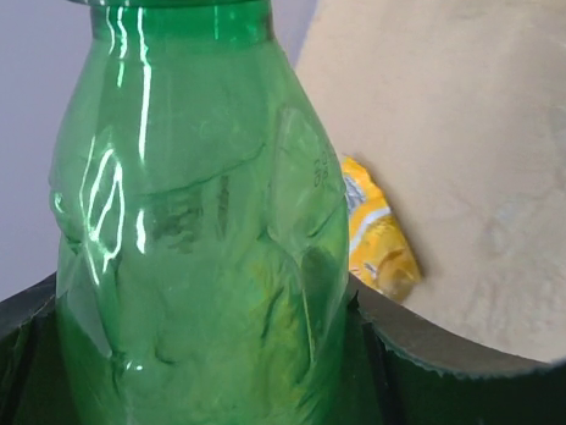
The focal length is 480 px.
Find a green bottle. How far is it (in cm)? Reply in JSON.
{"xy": [198, 202], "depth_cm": 6.8}
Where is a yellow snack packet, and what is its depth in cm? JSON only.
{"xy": [382, 263], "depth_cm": 42.7}
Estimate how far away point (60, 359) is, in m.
0.096
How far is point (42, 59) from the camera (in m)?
0.537
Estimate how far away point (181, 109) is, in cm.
6.8
